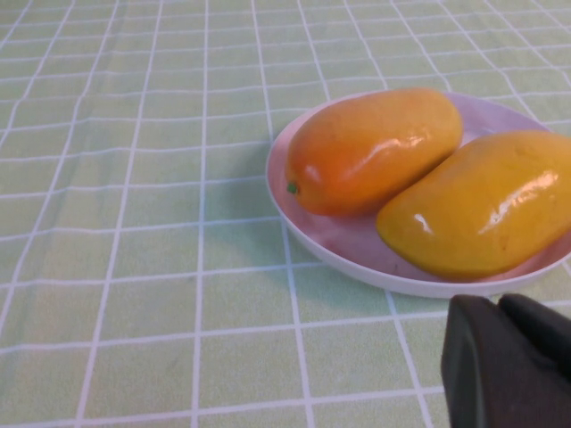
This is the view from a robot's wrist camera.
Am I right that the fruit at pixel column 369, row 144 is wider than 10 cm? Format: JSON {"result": false}
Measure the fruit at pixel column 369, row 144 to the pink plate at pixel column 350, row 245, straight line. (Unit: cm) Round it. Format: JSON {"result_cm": 6}
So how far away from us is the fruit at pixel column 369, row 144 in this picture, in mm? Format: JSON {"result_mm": 277}
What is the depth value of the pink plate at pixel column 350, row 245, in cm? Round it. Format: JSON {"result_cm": 30}
